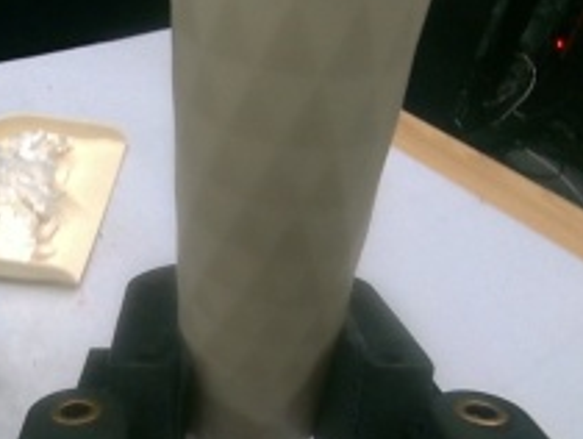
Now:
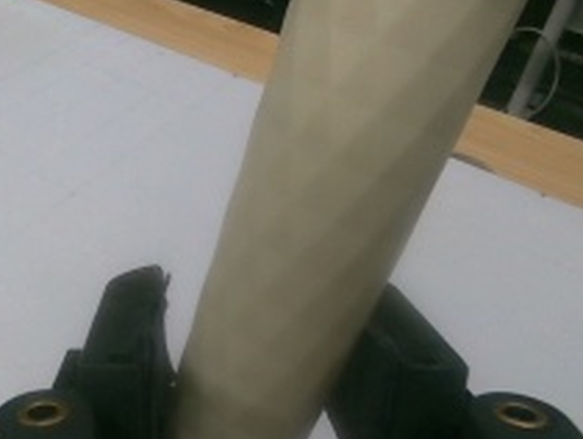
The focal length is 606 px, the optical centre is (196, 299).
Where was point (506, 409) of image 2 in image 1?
on the gripper
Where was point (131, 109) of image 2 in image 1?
[393, 209]
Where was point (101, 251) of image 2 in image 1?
hidden
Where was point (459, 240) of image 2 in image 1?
out of view
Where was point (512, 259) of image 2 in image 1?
out of view
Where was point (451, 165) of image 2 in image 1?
out of view
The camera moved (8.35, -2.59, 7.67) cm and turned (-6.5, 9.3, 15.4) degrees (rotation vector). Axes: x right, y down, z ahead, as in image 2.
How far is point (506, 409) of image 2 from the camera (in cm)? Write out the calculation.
Same point in image 1: it moves with the camera, so can't triangulate
Depth ≈ 7.1 cm
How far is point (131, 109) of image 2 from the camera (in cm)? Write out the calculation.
Same point in image 1: (393, 209)
Lens distortion: small
Corrected for the turn = (393, 209) rotated by (6.5, -9.3, -15.4) degrees = (254, 106)
Shift in x = 254 − 131 = 123 px
Pixels from centre = 254 − 196 = 58 px
Depth = (focal length × move right − pixels from centre × move ahead) / shift = (606 × 8.35 − 58 × 7.67) / 123 = (5060.1 − 444.86) / 123 = 4615.24 / 123 = 37.5 cm
